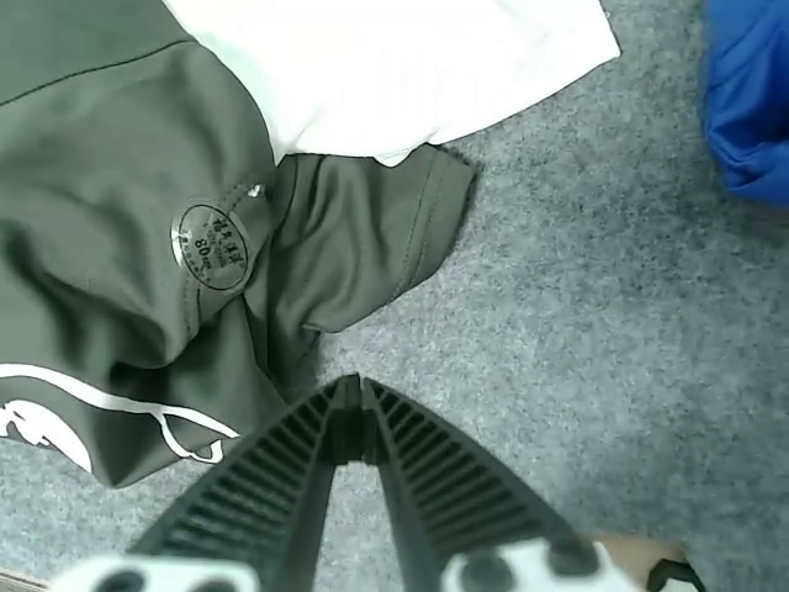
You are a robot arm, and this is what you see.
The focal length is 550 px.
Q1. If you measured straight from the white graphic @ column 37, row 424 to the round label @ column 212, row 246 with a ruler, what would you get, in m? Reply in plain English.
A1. The round label @ column 212, row 246 lies at a distance from the white graphic @ column 37, row 424 of about 0.086 meters.

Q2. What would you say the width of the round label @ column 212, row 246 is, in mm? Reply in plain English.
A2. To grasp the round label @ column 212, row 246, the gripper must open about 30 millimeters.

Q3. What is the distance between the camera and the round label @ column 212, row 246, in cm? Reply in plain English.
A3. From the viewpoint of this photo, the round label @ column 212, row 246 is 19.6 centimeters away.

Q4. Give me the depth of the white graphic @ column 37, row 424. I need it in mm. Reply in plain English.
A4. The range from the camera to the white graphic @ column 37, row 424 is 193 millimeters.

